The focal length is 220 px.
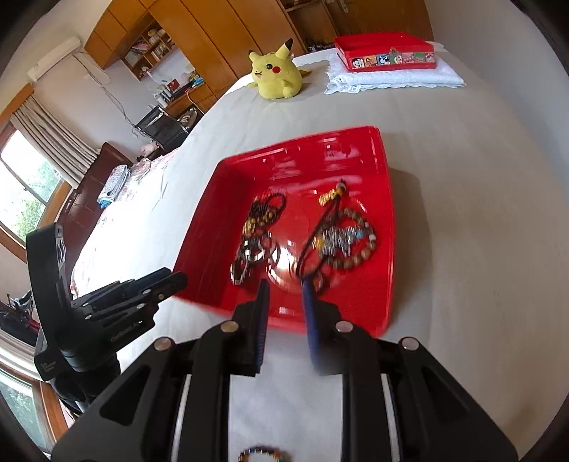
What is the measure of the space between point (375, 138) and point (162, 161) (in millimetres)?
1987

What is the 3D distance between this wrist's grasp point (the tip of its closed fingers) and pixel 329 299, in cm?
11.0

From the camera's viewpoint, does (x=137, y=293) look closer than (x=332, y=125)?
Yes

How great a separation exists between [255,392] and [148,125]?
2492 mm

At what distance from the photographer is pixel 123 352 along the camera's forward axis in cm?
31.7

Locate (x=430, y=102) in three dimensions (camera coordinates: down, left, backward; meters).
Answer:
(-0.257, -0.287, -0.301)

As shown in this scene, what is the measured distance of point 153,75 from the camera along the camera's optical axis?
6.773 feet

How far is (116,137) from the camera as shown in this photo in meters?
1.939

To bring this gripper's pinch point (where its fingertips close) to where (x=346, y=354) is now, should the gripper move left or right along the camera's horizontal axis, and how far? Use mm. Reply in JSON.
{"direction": "right", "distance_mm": 21}

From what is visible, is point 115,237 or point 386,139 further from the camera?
point 115,237

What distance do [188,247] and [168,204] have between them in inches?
11.19

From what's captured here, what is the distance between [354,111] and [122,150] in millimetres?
2873

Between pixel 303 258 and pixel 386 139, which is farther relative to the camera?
pixel 386 139

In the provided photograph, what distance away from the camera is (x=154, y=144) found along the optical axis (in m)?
2.178

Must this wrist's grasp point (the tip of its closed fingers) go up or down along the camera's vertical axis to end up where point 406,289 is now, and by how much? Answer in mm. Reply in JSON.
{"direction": "down", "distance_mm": 20}

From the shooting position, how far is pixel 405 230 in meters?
0.221

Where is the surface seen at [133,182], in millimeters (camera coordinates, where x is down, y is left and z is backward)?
(-515, 1546, -1785)

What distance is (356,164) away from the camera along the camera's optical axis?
28.5 cm

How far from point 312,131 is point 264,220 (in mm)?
208

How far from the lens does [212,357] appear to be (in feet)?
0.201

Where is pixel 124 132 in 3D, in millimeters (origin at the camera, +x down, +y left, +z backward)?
(-1301, 2079, -2032)

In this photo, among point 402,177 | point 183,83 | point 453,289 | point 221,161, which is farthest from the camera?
point 183,83

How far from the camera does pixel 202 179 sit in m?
0.465

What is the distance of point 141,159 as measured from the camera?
81.91 inches

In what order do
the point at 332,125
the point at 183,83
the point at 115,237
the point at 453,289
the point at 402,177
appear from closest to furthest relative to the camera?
the point at 453,289 → the point at 402,177 → the point at 332,125 → the point at 115,237 → the point at 183,83

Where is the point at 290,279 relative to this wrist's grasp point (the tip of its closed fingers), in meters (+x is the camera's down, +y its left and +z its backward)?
(0.018, -0.005, -0.126)

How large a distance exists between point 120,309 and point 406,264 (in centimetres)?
26.7
